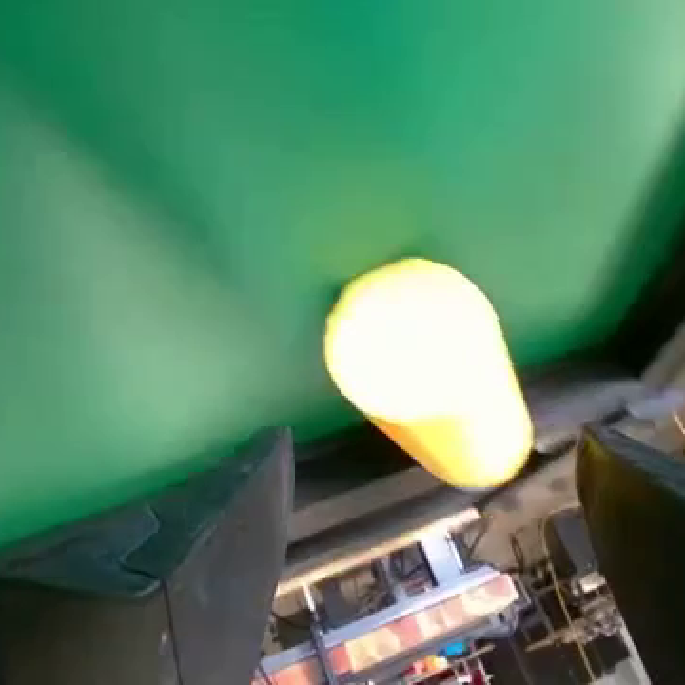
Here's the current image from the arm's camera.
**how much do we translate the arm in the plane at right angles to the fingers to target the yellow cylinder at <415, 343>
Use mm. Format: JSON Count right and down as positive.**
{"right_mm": -5, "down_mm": -17}

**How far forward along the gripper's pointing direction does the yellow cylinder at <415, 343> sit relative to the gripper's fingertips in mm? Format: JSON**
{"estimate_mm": 9}

